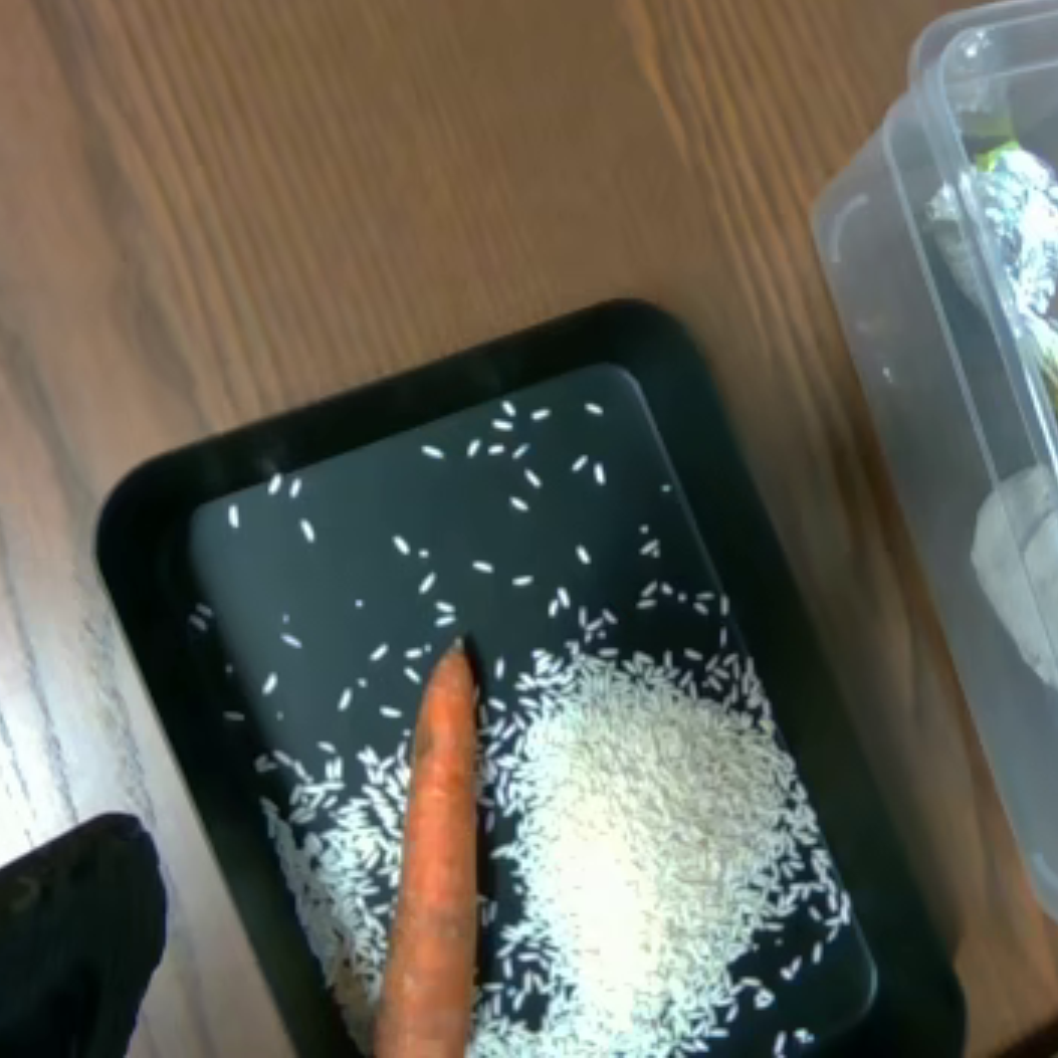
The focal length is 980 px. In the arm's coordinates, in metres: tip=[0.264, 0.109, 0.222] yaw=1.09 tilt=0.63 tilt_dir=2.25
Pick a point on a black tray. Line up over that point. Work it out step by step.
Black tray: pixel (318, 571)
Going straight down, the gripper lands at: (413, 703)
Error right in the image ≈ -0.031 m
Error up in the image ≈ 0.042 m
Image right, in the arm's axes = (cos(yaw), sin(yaw)) = (cos(1.09), sin(1.09)) = (0.462, 0.887)
Image up, in the arm's axes = (-sin(yaw), cos(yaw)) = (-0.887, 0.462)
Move = error right × image right + error up × image up = -0.031 × (0.462, 0.887) + 0.042 × (-0.887, 0.462) = (-0.052, -0.008) m
Goal = tip + move = (0.264, 0.109) + (-0.052, -0.008) = (0.212, 0.101) m
Distance to move = √((-0.052)² + (-0.008)²) = 0.053 m
Lined up already (within 0.02 m)? 0.053 ≥ 0.02, so no
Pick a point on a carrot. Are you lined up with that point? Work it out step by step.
Carrot: pixel (432, 957)
Going straight down, the gripper lands at: (413, 703)
Error right in the image ≈ 0.006 m
Error up in the image ≈ -0.071 m
Image right, in the arm's axes = (cos(yaw), sin(yaw)) = (cos(1.09), sin(1.09)) = (0.462, 0.887)
Image up, in the arm's axes = (-sin(yaw), cos(yaw)) = (-0.887, 0.462)
Move = error right × image right + error up × image up = 0.006 × (0.462, 0.887) + (-0.071) × (-0.887, 0.462) = (0.066, -0.027) m
Goal = tip + move = (0.264, 0.109) + (0.066, -0.027) = (0.330, 0.082) m
Distance to move = √(0.066² + (-0.027)²) = 0.071 m
Lined up (within 0.02 m)? 0.071 ≥ 0.02, so no
